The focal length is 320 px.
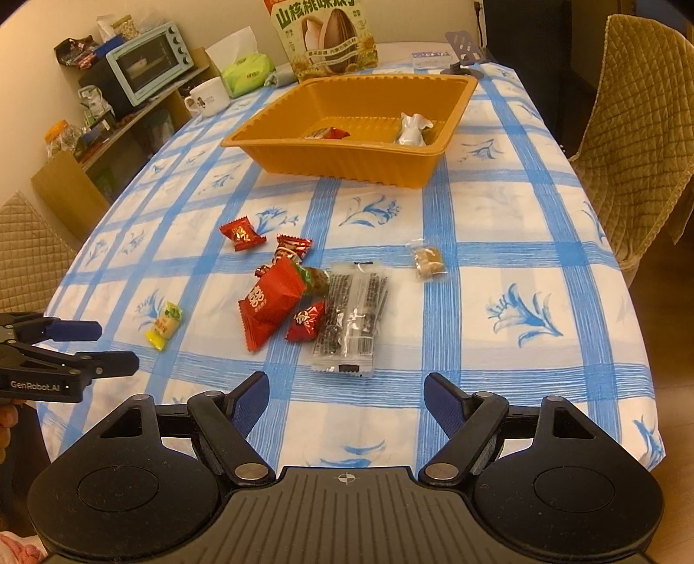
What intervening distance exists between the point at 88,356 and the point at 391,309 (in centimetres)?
22.6

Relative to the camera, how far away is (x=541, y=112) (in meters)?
0.83

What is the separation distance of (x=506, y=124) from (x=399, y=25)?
1.03 metres

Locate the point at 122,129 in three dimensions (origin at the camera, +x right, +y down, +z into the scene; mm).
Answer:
(-807, -615, 844)

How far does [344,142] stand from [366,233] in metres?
0.09

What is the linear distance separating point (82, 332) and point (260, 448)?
0.20 m

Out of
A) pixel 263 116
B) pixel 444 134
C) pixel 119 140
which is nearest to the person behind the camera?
pixel 444 134

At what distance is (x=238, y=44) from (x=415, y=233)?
775mm

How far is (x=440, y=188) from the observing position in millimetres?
307

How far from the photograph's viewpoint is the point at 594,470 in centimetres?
4.6

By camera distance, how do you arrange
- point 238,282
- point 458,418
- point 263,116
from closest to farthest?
1. point 458,418
2. point 238,282
3. point 263,116

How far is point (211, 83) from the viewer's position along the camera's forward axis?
59.2 centimetres

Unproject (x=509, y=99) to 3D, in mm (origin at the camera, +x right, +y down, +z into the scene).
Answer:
(263, -322, 400)

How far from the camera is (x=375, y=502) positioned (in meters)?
0.05

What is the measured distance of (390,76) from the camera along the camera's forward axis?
0.37 m

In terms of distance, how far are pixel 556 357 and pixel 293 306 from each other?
7.61 inches

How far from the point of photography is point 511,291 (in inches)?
8.91

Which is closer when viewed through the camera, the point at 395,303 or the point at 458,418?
the point at 458,418

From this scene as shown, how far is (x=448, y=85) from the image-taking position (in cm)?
34.3

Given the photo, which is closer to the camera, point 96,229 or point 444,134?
point 444,134

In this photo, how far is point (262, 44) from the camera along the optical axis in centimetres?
108.5

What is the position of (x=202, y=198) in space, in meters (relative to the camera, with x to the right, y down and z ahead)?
(-0.203, -0.145, 0.413)

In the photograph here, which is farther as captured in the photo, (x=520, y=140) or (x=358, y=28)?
(x=358, y=28)
